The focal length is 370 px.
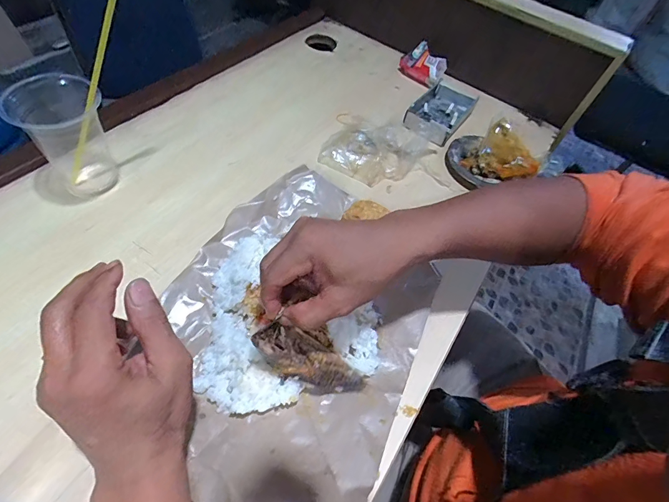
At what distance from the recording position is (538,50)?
0.68m

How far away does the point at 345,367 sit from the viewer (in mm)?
358

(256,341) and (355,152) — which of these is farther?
(355,152)

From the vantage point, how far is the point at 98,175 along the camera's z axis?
47.6 cm

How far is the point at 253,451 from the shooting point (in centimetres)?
31.5

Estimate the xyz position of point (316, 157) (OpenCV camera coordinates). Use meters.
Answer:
(-0.027, -0.141, 0.555)

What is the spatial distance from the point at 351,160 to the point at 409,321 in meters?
0.25

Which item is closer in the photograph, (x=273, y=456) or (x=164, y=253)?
(x=273, y=456)

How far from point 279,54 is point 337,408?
661 millimetres

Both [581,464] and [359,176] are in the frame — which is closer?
[581,464]

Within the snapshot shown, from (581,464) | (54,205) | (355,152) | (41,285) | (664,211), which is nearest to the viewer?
(581,464)

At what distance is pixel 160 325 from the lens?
0.854ft

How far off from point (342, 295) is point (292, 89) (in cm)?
47.2

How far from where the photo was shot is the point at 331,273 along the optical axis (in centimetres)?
28.9

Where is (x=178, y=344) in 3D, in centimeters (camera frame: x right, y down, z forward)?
(-11.3, 6.8, 26.6)

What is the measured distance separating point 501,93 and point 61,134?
0.93 m

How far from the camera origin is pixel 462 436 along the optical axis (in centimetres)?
38.9

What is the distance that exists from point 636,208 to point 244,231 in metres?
0.39

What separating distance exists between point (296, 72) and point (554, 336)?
118.2 cm

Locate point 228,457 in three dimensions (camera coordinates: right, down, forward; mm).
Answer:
(-88, 171, 304)

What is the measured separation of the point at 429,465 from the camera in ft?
1.35

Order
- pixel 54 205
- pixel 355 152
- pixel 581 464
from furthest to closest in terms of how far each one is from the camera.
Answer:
pixel 355 152 > pixel 54 205 > pixel 581 464

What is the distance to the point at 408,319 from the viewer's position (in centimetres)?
41.3
